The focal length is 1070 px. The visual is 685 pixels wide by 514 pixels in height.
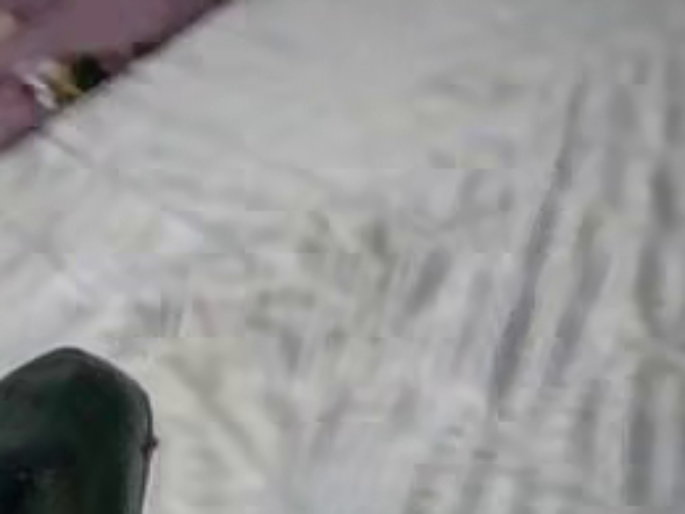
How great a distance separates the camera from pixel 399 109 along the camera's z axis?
3.032ft

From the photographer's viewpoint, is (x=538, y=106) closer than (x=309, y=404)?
No

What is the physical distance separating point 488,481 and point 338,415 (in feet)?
0.314

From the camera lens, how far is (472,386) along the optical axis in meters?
0.514

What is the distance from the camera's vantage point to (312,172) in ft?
2.705

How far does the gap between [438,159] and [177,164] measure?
0.225 metres

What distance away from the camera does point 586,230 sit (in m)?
0.651

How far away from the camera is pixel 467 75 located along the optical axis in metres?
0.986

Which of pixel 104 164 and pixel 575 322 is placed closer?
pixel 575 322

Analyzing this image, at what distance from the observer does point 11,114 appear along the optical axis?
3.498 ft

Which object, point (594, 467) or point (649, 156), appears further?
point (649, 156)

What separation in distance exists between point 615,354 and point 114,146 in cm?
57.9

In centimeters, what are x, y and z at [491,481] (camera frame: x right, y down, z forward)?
(6.3, 9.5, 44.4)

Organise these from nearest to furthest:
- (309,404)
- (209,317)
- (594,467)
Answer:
(594,467)
(309,404)
(209,317)

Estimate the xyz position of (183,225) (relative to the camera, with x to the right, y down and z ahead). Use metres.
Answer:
(-0.112, -0.020, 0.777)

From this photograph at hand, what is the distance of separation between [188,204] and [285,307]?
21.1 cm

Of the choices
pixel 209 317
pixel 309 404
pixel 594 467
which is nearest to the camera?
pixel 594 467

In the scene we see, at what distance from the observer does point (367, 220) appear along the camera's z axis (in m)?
0.726

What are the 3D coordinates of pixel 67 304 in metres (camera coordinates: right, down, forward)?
(-0.173, 0.032, 0.691)

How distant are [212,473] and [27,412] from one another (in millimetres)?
415

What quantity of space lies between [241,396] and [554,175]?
305 mm

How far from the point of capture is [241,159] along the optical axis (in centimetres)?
88.4

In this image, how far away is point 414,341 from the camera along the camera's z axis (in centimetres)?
56.5
